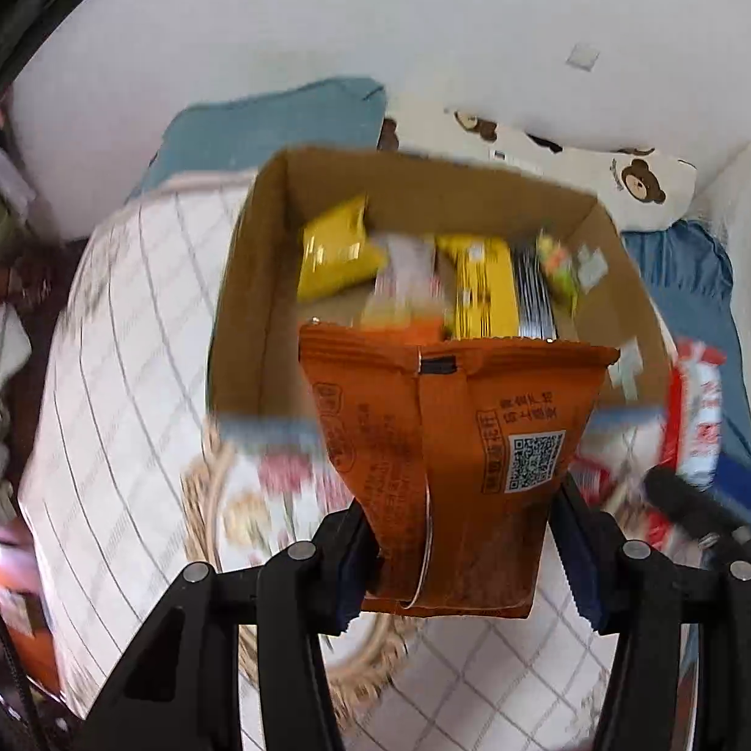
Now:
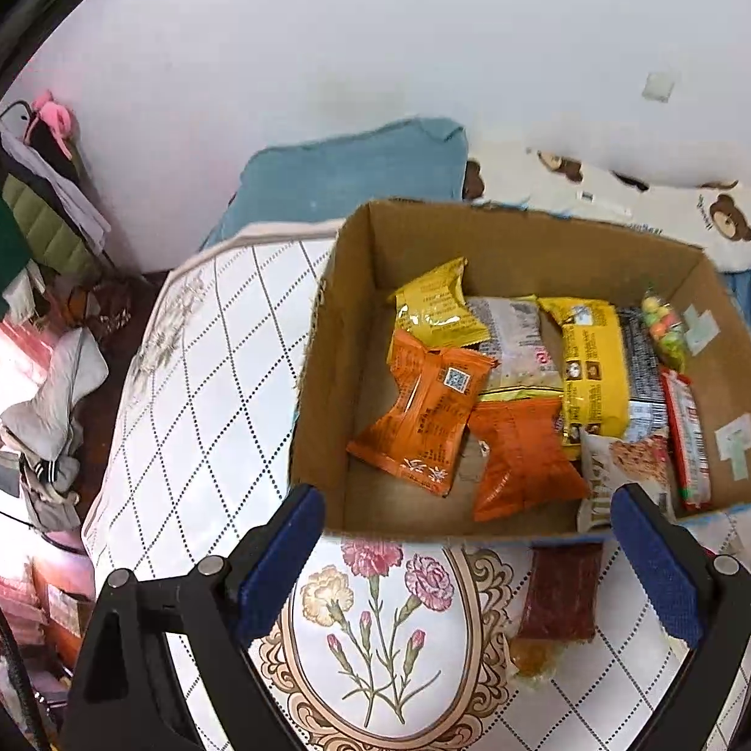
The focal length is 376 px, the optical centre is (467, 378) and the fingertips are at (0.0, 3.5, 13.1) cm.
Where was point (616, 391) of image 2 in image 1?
[506, 317]
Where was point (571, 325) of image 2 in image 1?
[465, 260]
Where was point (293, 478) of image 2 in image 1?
[210, 396]
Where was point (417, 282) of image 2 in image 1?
[323, 219]
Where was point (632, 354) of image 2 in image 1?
[523, 287]
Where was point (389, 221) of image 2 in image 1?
[302, 166]
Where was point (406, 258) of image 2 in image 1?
[315, 199]
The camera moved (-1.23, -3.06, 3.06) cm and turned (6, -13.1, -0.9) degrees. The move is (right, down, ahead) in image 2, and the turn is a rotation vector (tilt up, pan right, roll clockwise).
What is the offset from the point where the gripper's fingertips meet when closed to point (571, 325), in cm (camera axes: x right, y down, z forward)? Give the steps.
Same point in image 1: (465, 260)
Lens distortion: too large to triangulate
Depth: about 32.1 cm
Right of the camera: about 9.1 cm
Down from the camera: about -4.7 cm
Offset = (right, down, depth) - fingertips = (9.1, -4.7, 32.1) - (0.0, 3.5, 13.1) = (9.1, -8.2, 19.0) cm
Between the fingers? no
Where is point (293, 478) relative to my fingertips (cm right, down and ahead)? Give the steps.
Same point in image 1: (210, 396)
Lens distortion: too large to triangulate
Depth: about 16.4 cm
Right of the camera: about -8.5 cm
Down from the camera: about 4.9 cm
Offset = (right, down, depth) - fingertips = (-8.5, 4.9, 16.4) - (0.0, 3.5, 13.1) = (-8.5, 1.4, 3.3) cm
Between the fingers? no
